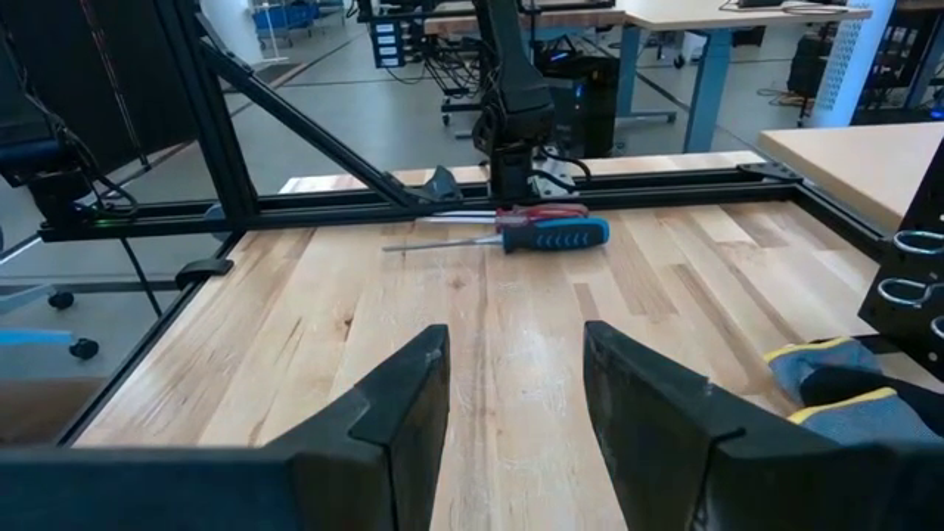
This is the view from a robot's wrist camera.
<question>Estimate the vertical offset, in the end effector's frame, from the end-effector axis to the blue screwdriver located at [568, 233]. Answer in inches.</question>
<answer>4 in down</answer>
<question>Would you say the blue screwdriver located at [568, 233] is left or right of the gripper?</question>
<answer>right</answer>
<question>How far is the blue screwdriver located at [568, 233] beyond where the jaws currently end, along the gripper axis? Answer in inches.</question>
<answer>about 16 in</answer>
